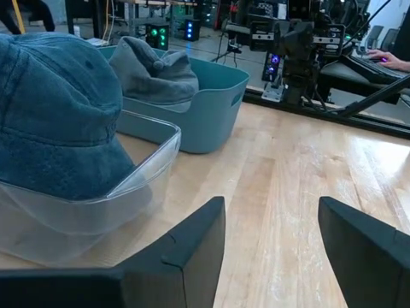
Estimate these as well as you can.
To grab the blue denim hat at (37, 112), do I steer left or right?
Left
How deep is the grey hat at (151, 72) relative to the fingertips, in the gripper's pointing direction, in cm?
About 38.2 cm
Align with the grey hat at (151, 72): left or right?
Left
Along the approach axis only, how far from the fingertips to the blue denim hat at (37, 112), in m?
About 0.103 m
